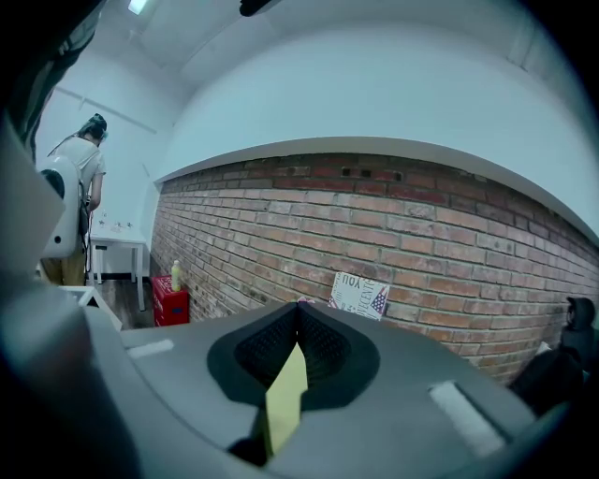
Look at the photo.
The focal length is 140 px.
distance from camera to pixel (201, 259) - 79.8 centimeters
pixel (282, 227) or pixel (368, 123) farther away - Pixel (282, 227)
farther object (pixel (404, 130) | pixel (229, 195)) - Pixel (229, 195)
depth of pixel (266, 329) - 7.3 centimeters
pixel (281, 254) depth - 57.2 centimeters
